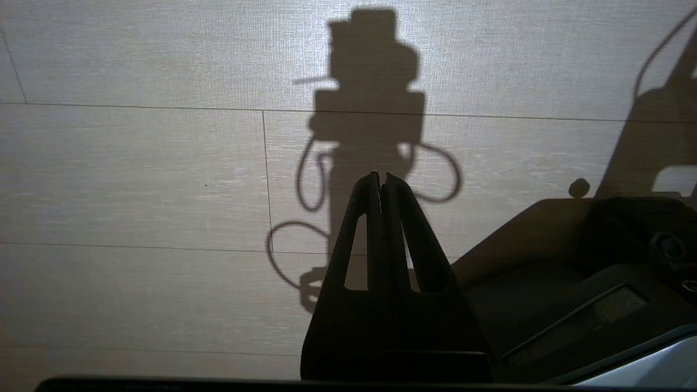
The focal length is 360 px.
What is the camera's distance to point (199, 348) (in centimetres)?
57.9

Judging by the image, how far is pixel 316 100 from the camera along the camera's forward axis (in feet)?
1.36

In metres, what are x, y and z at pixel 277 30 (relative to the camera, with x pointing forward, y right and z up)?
(0.384, -0.078, 0.186)

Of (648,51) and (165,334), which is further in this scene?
(165,334)

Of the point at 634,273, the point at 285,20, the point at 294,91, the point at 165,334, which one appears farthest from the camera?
the point at 165,334

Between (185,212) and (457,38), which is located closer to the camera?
(457,38)

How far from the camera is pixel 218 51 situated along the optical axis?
0.39 m

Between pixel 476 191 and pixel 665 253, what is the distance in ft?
0.65

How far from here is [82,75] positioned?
40.8cm

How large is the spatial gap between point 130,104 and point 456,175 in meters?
0.41

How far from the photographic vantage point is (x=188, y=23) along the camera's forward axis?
38.2 centimetres

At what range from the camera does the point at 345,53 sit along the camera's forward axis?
1.287 feet

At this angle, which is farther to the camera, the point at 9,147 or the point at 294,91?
the point at 9,147

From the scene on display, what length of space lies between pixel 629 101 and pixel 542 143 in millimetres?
104

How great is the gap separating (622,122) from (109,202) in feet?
2.16

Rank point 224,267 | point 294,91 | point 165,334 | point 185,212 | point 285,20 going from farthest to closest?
point 165,334
point 224,267
point 185,212
point 294,91
point 285,20

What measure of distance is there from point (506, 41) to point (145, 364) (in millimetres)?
724

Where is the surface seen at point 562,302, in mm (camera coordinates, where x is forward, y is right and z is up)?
(313, 190, -91)

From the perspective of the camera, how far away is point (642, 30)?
378 mm

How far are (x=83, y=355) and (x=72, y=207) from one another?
290 millimetres

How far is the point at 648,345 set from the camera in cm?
24.1

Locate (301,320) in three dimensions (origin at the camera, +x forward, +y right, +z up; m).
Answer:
(0.548, -0.073, -0.187)

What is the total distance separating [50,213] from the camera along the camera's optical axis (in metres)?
0.49
